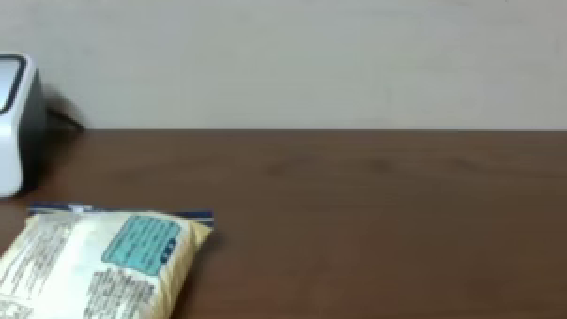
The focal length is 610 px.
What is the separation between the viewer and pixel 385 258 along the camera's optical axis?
41.3 centimetres

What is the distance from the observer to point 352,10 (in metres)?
0.570

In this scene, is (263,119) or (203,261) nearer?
(203,261)

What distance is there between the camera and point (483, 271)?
39.9 centimetres

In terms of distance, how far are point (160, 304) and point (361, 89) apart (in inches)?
13.57

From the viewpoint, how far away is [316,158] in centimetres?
55.6

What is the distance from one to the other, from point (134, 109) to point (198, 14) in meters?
0.116

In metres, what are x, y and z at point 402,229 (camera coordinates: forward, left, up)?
(0.446, -0.087, -0.052)

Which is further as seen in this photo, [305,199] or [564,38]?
[564,38]

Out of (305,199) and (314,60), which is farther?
(314,60)

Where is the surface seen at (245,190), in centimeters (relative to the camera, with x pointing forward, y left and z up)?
(50.1, 3.2, -2.6)

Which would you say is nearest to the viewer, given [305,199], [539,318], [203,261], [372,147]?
[539,318]

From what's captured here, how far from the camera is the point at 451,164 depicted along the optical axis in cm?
54.8

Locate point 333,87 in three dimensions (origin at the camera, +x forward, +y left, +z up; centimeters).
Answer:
(59.9, -4.8, 6.9)

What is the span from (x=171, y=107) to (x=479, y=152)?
0.977 feet

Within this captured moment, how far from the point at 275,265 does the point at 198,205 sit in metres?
0.103

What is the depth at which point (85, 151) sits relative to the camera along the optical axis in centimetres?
57.5

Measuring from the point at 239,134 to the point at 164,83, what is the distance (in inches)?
3.43

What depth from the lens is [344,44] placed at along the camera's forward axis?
58.2 centimetres

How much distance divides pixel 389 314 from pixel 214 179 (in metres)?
0.216

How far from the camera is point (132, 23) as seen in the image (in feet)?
1.883

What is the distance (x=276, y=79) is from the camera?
0.597m

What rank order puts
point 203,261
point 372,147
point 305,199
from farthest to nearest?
point 372,147
point 305,199
point 203,261
